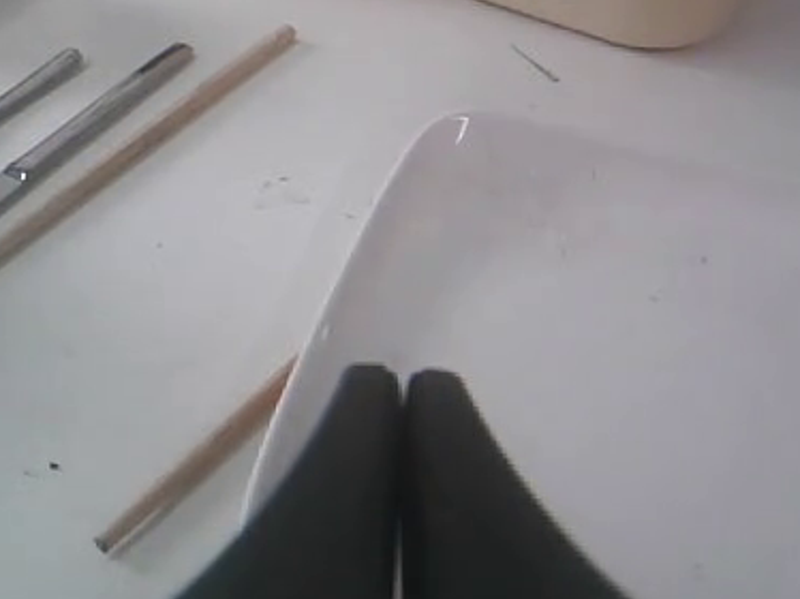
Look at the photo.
Query: Quick one: is the plate at (x=726, y=375) leftward of the tool tip?
Result: No.
Query: How far in the gripper's pointing direction does the plate at (x=726, y=375) lie beyond the fingertips? Answer in a sentence.
Result: The plate at (x=726, y=375) is 19.8 cm ahead.
